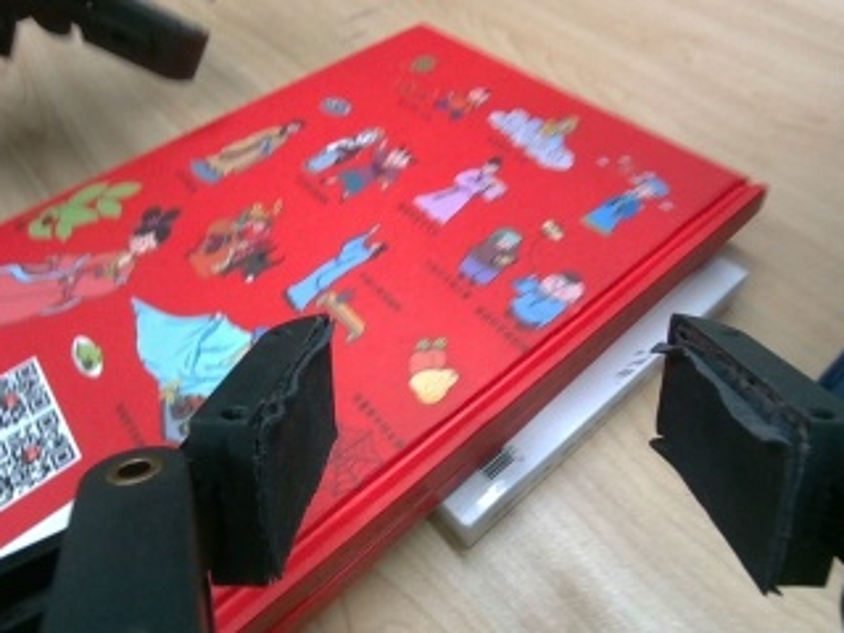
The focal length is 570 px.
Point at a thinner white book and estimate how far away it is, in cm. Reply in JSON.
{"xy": [605, 396], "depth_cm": 16.7}
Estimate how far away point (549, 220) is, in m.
0.182
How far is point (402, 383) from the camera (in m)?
0.152
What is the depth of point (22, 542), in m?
0.133
